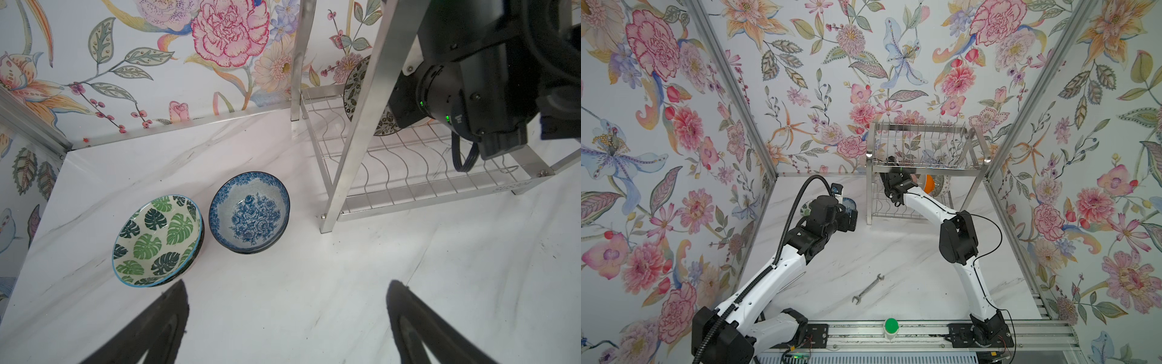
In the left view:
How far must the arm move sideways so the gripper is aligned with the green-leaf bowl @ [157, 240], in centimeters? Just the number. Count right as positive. -20.5
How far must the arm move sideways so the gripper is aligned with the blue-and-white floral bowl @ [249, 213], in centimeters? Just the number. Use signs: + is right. -6.3
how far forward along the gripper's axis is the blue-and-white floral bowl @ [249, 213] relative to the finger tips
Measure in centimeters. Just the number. 21.2
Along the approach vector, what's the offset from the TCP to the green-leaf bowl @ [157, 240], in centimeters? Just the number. 18.2
